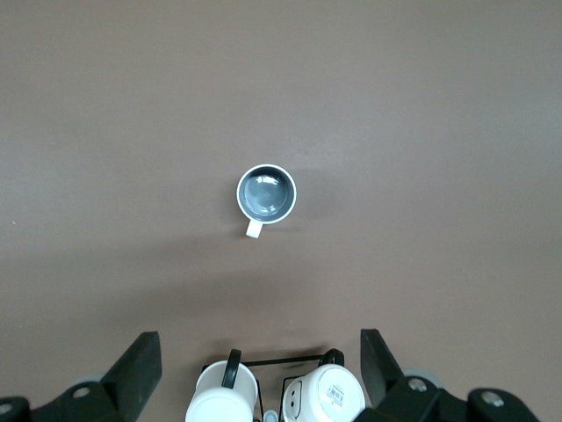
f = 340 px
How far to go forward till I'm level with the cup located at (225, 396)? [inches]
9.7 inches
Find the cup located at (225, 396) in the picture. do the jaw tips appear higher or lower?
higher
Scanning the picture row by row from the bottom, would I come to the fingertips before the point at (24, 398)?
no
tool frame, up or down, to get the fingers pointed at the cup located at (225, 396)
down
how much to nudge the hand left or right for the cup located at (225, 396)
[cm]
6.1 centimeters left
